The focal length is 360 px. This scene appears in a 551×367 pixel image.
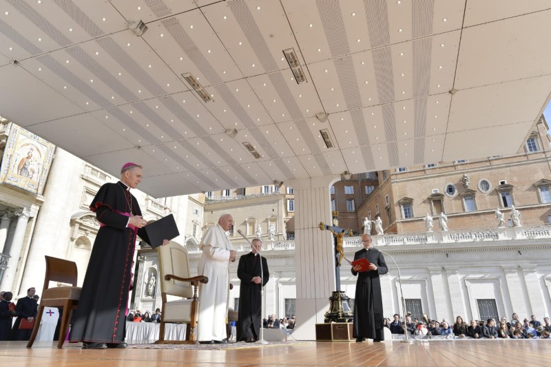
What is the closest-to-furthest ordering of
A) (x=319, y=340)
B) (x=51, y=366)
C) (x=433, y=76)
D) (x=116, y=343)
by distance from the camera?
(x=51, y=366), (x=116, y=343), (x=433, y=76), (x=319, y=340)

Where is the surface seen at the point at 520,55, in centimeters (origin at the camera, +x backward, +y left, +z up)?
(-447, -307, 161)

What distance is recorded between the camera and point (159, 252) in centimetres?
503

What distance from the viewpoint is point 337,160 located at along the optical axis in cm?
743

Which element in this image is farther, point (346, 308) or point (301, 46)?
point (346, 308)

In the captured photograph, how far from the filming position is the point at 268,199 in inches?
1411

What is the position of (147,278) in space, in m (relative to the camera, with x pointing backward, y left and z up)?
(-23.33, 8.41, -6.22)

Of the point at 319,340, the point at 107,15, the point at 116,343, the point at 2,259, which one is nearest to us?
the point at 116,343

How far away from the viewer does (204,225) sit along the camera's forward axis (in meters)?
36.2

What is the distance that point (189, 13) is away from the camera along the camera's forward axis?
4012mm

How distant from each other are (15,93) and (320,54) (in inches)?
180

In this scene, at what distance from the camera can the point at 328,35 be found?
168 inches

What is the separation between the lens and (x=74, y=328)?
3107mm

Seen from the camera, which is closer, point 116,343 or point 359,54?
point 116,343

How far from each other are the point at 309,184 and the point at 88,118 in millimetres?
4647

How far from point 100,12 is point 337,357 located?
4221 mm

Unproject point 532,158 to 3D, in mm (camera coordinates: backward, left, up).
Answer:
(-29141, -20988, 2028)

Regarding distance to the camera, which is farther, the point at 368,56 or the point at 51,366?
the point at 368,56

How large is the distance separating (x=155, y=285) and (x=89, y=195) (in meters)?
7.53

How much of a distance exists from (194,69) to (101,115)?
2087mm

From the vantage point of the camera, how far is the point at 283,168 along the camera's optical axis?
7.77 m

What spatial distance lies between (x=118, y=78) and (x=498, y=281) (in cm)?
2089

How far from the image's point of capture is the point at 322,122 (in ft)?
19.9
